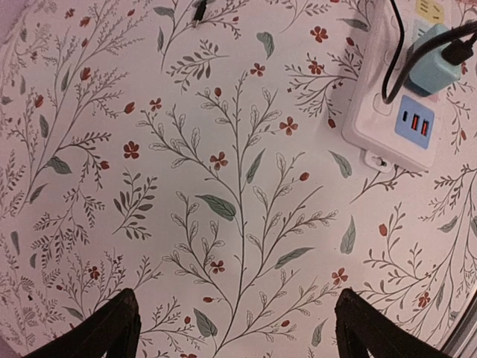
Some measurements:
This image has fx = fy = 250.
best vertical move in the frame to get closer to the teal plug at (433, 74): up
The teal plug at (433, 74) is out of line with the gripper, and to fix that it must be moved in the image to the left.
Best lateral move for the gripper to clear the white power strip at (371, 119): left.
